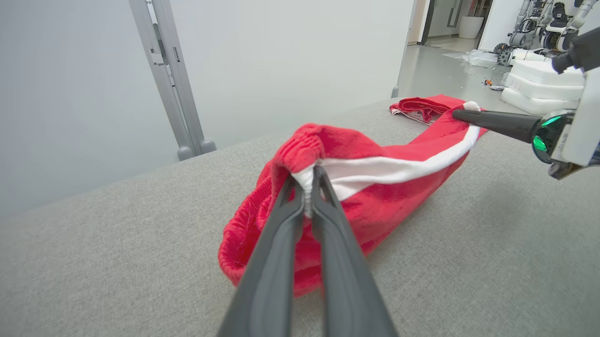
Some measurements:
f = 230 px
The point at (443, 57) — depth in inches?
~128.3 inches
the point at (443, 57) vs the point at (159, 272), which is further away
the point at (443, 57)
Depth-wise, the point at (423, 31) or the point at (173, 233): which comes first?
the point at (173, 233)
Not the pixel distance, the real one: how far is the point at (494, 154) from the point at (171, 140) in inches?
~29.1 inches
